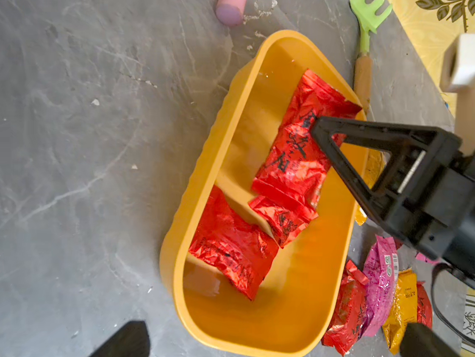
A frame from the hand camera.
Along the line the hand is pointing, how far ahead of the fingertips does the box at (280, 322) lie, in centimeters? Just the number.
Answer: 11.5
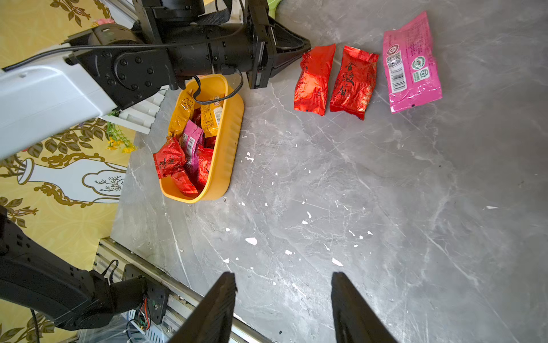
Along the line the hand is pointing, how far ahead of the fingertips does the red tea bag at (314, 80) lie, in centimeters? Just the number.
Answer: 27.4
